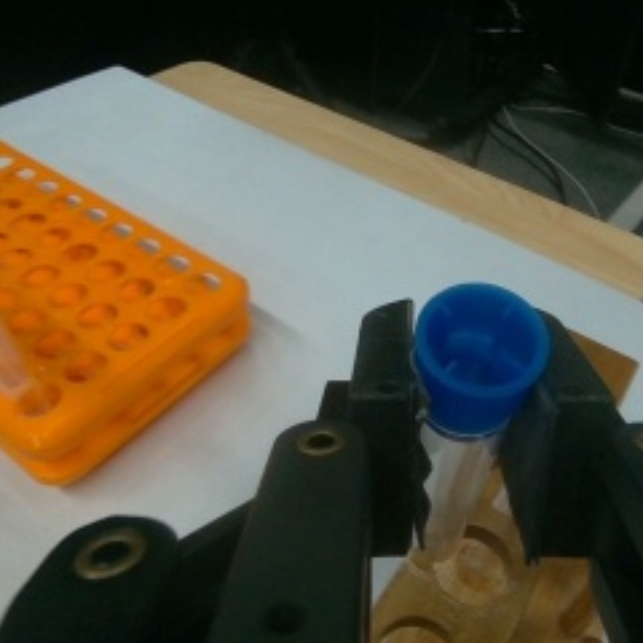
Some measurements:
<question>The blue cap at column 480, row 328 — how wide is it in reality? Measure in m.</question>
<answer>Approximately 0.017 meters</answer>
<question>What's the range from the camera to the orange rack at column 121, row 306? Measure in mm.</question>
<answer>Approximately 276 millimeters</answer>
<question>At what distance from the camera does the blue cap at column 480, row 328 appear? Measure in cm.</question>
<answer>Approximately 8.6 centimeters</answer>
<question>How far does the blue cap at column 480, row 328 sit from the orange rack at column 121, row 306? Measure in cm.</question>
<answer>Approximately 23.8 centimeters</answer>
